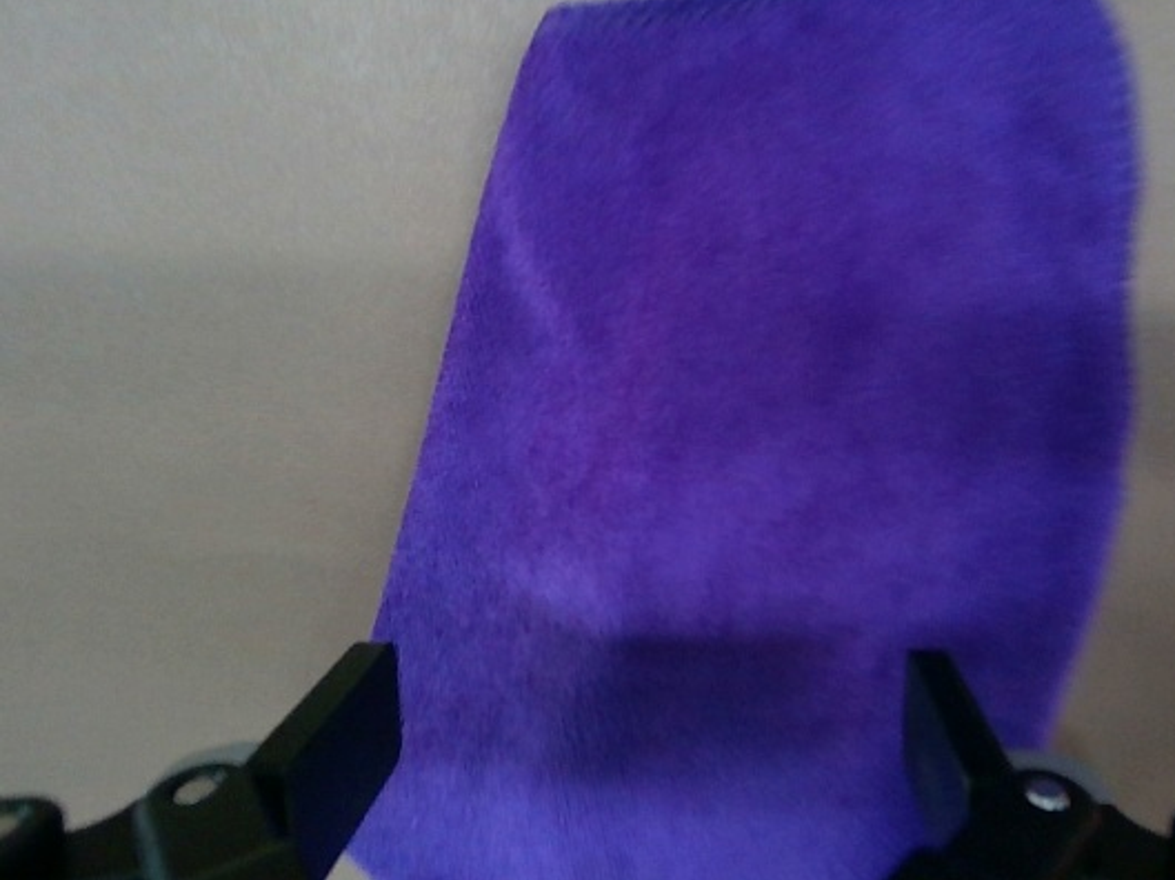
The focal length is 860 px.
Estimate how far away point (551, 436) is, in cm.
18.4
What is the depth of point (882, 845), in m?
0.189
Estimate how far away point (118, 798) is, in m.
0.215
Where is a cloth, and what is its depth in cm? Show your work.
Location: (778, 416)
Edges: (438, 383), (1119, 445)
Size in pixels = √((1119 − 438)² + (445 − 383)²) = 684 px
Physical size ≈ 14.5 cm
Depth = focal length × physical size / size in pixels = 860 × 14.5 / 684 = 18.2 cm
